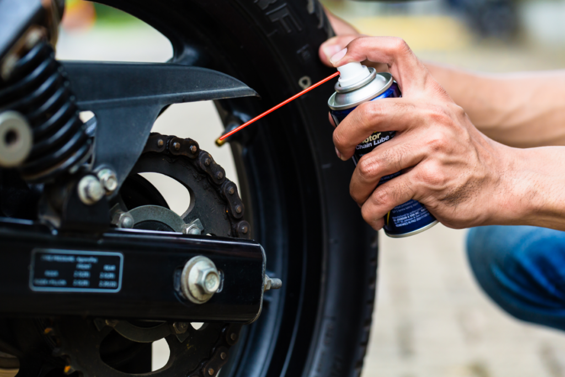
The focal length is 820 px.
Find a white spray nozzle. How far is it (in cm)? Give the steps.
Pixel: (352, 74)
Edges: (337, 80), (368, 68)
Apparent size = √((368 − 337)² + (80 − 68)²) = 33 px
Real size ≈ 2.5 cm
Distance from the camera = focal length × real size / apparent size = 820 × 2.5 / 33 = 62.1 cm
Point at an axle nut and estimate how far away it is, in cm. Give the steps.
Pixel: (200, 280)
Edges: (197, 303), (202, 256)
Apparent size = √((202 − 197)² + (303 − 256)²) = 47 px
Real size ≈ 3.3 cm
Distance from the camera = focal length × real size / apparent size = 820 × 3.3 / 47 = 57.6 cm
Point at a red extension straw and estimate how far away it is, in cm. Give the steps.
Pixel: (272, 109)
Edges: (216, 142), (337, 72)
Apparent size = √((337 − 216)² + (142 − 72)²) = 140 px
Real size ≈ 11.6 cm
Distance from the camera = focal length × real size / apparent size = 820 × 11.6 / 140 = 67.9 cm
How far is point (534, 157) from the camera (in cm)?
67.0
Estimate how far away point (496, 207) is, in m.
0.65
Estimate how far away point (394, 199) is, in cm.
62.5
